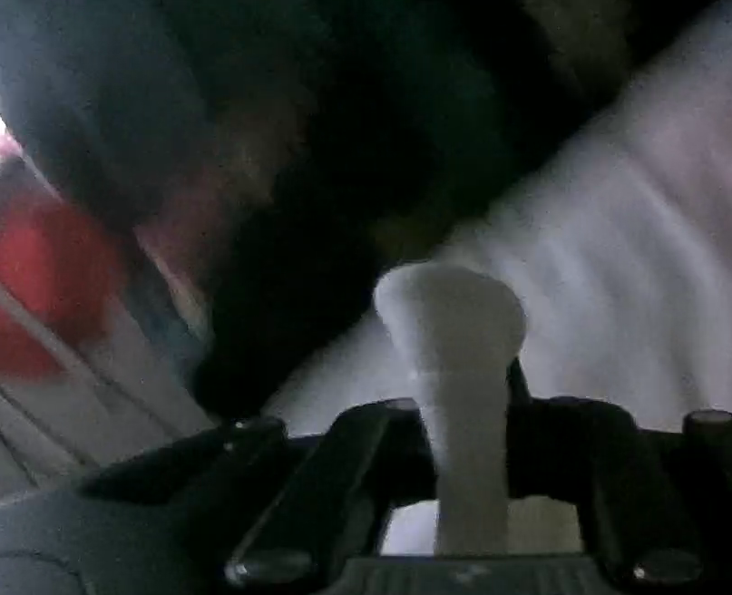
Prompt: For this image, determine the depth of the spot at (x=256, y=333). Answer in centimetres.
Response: Approx. 94.1 centimetres

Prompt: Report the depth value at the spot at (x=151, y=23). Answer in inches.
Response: Approx. 46.5 inches

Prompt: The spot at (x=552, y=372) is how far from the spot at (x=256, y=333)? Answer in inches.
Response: Approx. 25.9 inches

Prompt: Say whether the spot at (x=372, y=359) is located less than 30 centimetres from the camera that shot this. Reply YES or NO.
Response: NO

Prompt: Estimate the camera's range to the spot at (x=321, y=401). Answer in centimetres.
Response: Approx. 45.4 centimetres

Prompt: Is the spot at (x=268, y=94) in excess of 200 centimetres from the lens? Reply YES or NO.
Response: NO

